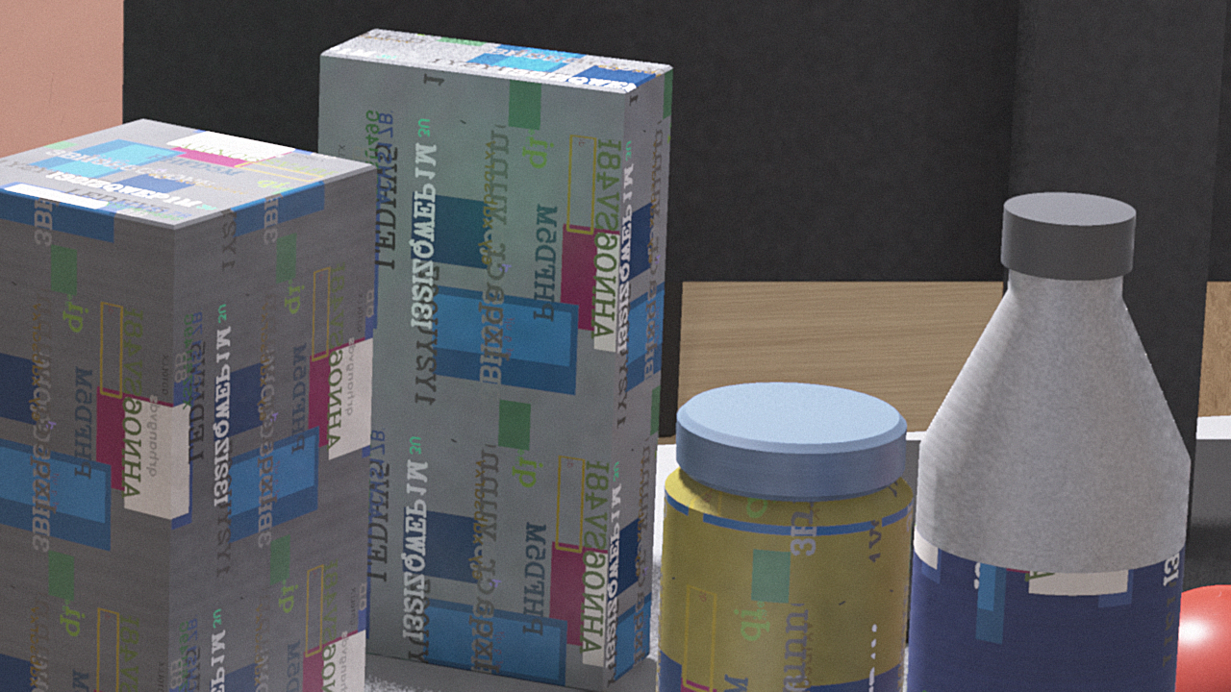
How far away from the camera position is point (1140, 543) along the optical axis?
1.208m

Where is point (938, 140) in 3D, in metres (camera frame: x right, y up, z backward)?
(0.094, 0.060, -1.551)

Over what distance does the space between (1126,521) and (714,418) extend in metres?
0.153

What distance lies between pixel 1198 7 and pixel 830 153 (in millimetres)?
115

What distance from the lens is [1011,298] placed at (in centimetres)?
121.5

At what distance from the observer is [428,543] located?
57.68 inches

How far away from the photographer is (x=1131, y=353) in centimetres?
121.2

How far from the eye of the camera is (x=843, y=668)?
132.2cm

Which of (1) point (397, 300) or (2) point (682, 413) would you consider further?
(1) point (397, 300)

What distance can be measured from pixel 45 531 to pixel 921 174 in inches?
16.88

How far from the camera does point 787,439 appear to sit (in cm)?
130.9

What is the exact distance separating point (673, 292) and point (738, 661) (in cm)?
309.5

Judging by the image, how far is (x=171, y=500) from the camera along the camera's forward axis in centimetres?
117.3

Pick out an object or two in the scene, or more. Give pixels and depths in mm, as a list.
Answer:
- jar (785,543): 1309 mm
- bottle (1052,481): 1199 mm

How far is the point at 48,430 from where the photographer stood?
1.188m

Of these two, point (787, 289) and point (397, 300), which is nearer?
point (397, 300)

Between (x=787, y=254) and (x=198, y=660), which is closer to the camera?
(x=198, y=660)

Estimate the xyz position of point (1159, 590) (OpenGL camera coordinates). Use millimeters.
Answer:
(124, -56, -1217)
